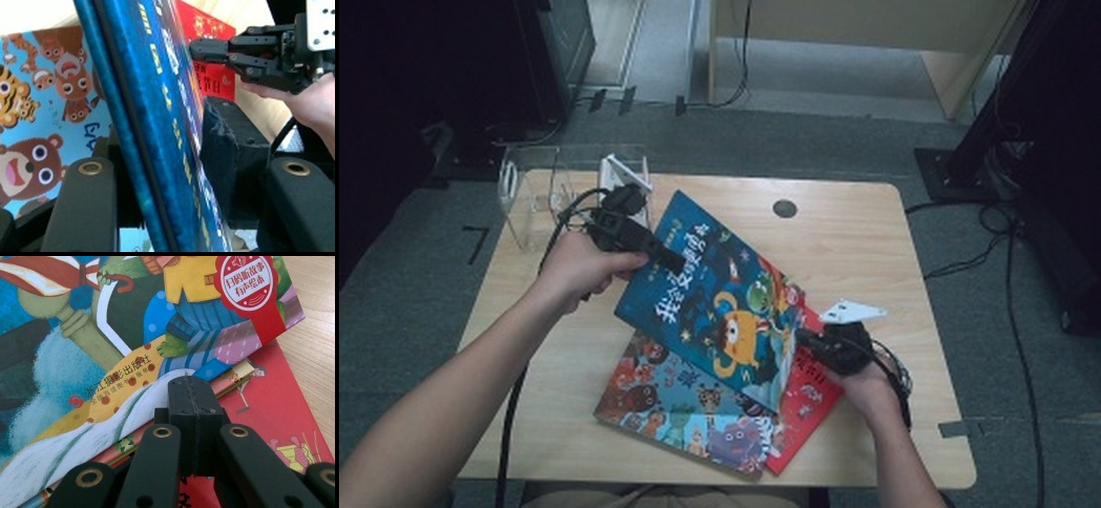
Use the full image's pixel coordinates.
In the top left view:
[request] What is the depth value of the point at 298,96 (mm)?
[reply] 342
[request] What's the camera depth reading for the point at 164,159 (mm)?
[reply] 72
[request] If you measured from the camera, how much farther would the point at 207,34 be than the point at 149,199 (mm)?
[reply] 309
